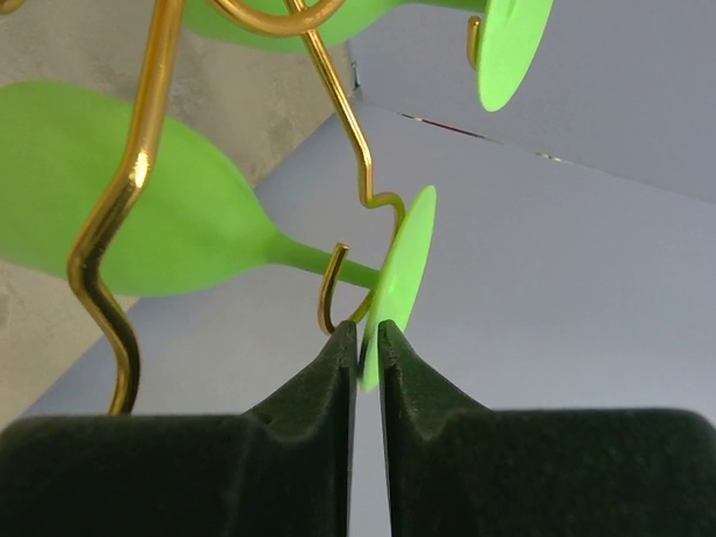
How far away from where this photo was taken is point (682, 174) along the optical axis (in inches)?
19.93

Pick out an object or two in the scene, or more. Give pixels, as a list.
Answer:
- green wine glass (181,215)
- rack (327,294)

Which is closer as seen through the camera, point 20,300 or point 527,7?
point 527,7

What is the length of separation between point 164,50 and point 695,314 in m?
0.522

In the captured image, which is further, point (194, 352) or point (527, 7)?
point (194, 352)

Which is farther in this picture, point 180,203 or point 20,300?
point 20,300

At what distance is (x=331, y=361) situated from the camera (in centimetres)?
10.3

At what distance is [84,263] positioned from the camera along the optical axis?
62mm

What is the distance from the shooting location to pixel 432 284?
0.489 meters

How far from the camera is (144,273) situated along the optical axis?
6.01 inches

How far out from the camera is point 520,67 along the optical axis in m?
0.194

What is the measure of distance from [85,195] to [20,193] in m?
0.021

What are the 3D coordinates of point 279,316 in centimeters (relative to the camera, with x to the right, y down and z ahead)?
(-8.3, 5.0, 48.2)

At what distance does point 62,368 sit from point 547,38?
23.13 inches

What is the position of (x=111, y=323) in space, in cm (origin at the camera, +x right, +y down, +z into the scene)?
(-3.7, 0.8, 6.9)

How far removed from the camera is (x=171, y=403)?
1.430 ft

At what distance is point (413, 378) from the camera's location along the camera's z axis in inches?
3.61

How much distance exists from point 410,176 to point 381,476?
364 mm
